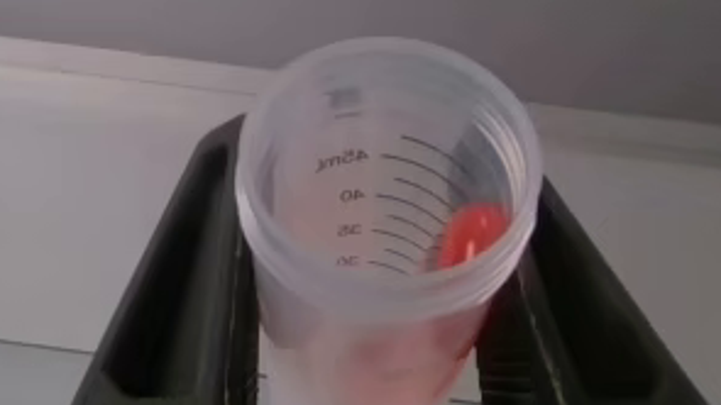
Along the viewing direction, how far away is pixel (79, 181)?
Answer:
84.1 centimetres
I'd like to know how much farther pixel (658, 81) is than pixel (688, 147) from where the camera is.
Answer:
23.6 centimetres
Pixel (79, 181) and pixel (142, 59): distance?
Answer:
16.0 centimetres
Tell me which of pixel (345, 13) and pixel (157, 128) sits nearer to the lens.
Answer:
pixel (157, 128)
